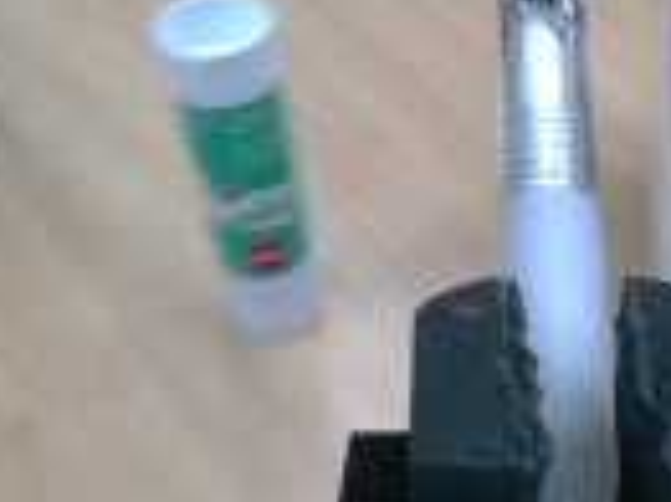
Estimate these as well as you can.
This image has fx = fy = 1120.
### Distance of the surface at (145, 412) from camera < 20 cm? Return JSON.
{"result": false}

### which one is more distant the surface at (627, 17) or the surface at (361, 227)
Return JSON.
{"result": "surface at (627, 17)"}

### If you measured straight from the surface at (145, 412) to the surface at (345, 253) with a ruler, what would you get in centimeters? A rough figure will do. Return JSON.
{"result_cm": 7}

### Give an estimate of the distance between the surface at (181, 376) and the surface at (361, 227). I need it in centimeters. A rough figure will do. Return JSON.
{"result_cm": 7}

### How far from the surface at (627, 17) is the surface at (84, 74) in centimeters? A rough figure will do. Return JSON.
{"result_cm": 19}

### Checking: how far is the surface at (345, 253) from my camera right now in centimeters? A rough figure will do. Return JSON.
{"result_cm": 33}

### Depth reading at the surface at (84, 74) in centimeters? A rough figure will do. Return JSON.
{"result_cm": 41}

